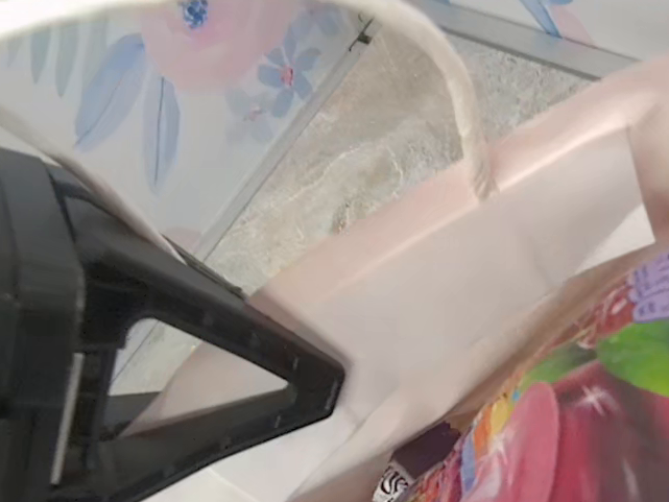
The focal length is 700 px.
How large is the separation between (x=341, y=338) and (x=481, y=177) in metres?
0.054

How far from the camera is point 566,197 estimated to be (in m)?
0.171

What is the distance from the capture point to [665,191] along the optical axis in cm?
17.2

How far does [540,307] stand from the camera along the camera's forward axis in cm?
19.4

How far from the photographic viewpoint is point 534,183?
0.550 ft

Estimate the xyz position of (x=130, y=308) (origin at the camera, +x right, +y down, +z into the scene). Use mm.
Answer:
(-39, 12, 148)

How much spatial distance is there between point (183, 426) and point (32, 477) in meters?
0.044

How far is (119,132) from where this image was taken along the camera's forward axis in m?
0.593

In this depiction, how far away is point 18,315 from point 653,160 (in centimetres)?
13.7

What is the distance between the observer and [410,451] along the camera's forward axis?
21.4cm

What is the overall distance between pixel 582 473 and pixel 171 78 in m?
0.566

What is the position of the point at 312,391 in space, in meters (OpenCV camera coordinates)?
(-0.005, 0.036, 0.186)

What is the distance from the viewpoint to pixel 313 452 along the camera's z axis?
0.199 m

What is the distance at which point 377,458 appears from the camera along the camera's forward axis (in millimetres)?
213

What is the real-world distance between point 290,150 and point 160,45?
0.376 ft

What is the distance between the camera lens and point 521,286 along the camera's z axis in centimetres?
18.6

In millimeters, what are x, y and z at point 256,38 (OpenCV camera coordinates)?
(-59, -158, 649)
